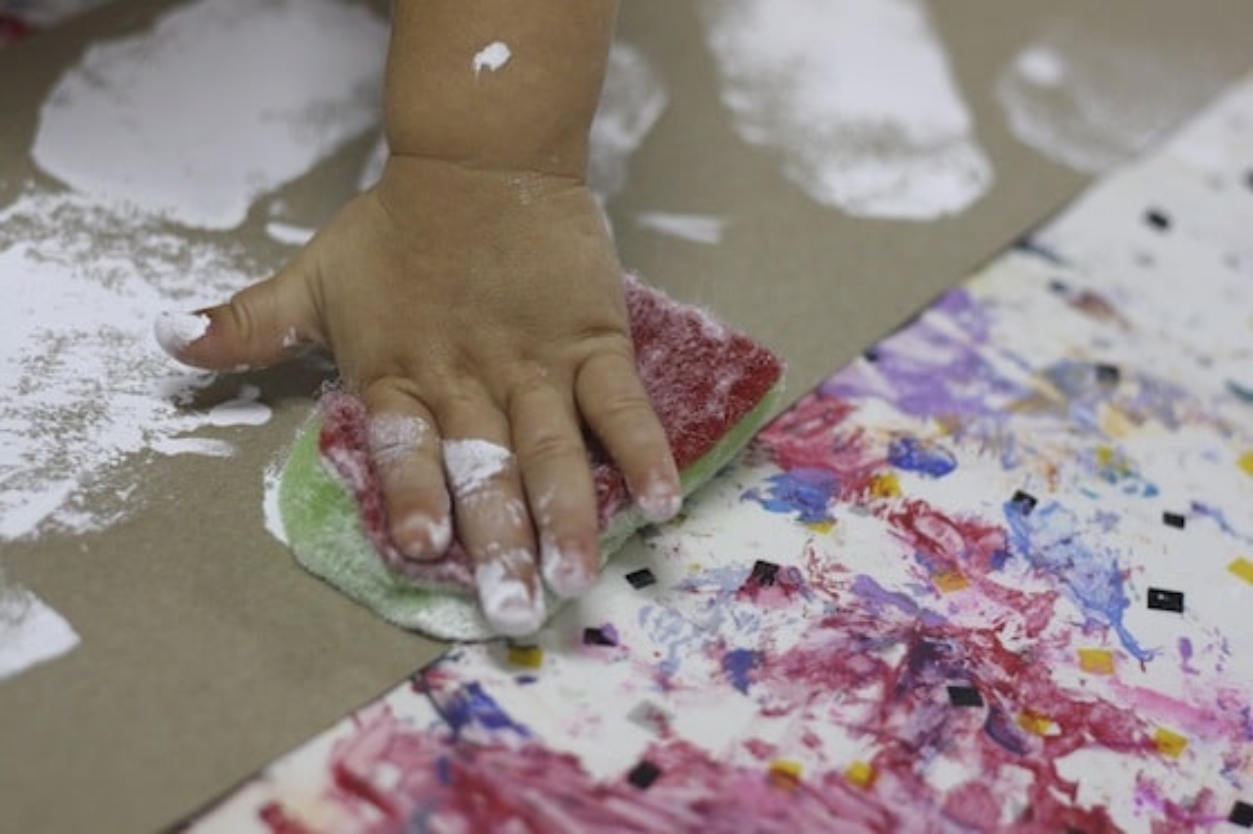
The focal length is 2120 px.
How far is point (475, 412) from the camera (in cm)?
42.7
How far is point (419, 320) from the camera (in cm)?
43.7
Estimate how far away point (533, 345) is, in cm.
43.8
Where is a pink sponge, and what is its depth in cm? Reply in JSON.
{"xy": [437, 595], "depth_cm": 41.4}
